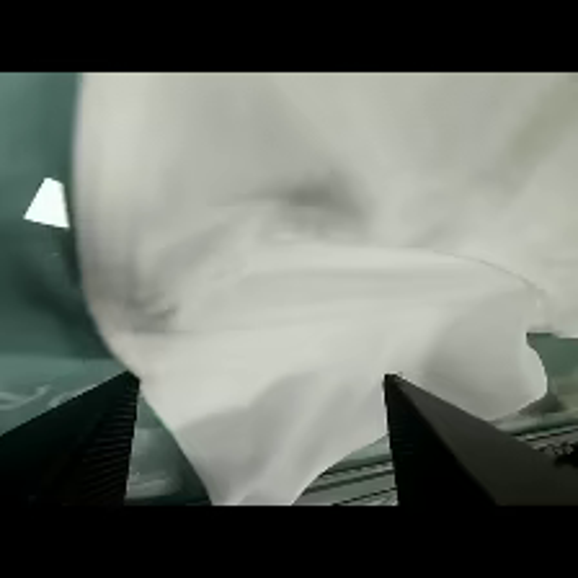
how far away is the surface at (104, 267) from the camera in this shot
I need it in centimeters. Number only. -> 14.8
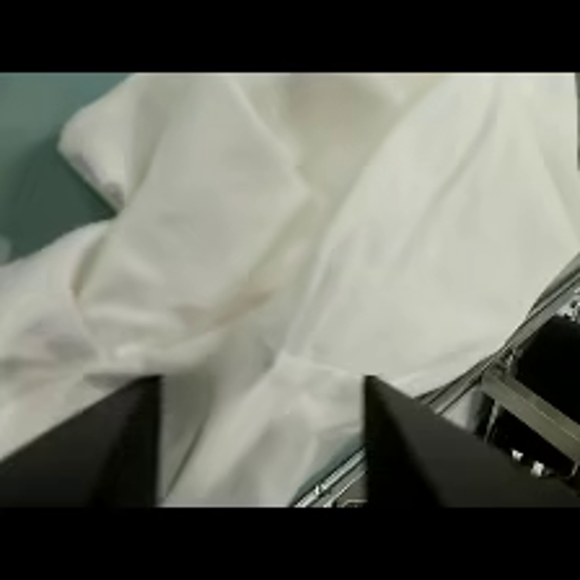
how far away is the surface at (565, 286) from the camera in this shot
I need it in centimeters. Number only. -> 62.6
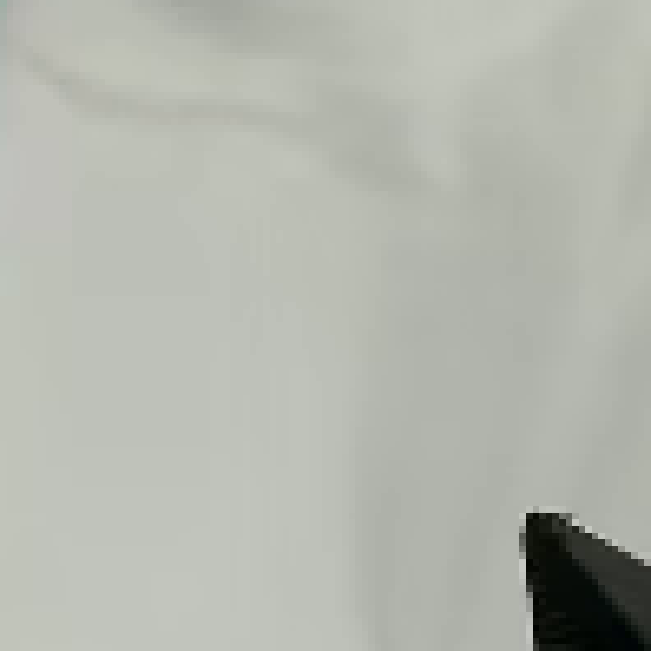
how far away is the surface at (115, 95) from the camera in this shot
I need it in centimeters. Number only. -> 25.8
